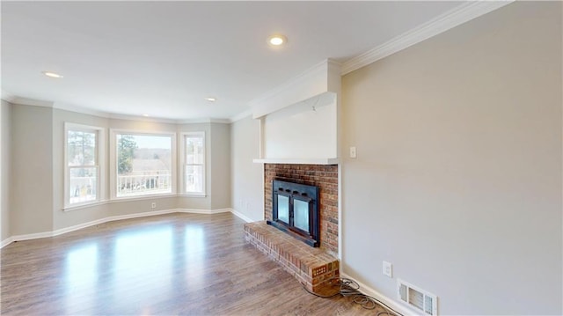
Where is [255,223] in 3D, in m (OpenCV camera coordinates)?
(-0.44, 1.11, 4.04)

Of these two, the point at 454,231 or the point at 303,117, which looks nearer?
the point at 454,231

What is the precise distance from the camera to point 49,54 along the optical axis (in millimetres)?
2215

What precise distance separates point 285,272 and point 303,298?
1.80 ft

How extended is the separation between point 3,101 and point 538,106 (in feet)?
20.3

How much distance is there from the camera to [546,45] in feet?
4.40

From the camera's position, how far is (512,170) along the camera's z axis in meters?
1.47

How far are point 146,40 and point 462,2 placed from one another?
234 cm

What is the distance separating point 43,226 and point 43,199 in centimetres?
47

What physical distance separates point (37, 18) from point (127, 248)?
3088mm

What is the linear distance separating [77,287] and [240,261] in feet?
5.67

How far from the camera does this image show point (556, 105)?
4.29 ft

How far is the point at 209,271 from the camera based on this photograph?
2.86 meters

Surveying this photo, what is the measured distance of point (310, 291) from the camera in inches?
95.0

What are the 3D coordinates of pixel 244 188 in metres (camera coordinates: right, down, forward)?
(-0.84, 0.69, 5.30)

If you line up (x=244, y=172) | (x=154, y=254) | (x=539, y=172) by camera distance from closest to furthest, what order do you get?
(x=539, y=172)
(x=154, y=254)
(x=244, y=172)

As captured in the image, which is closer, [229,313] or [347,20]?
[347,20]

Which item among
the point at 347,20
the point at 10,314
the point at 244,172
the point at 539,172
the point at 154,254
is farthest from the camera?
the point at 244,172

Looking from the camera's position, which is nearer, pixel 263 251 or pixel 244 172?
pixel 263 251

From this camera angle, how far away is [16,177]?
3852 mm

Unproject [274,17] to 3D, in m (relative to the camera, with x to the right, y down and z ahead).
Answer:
(-0.05, -0.99, 1.67)

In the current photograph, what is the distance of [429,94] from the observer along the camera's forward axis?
1869 mm

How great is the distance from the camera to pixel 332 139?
267 centimetres
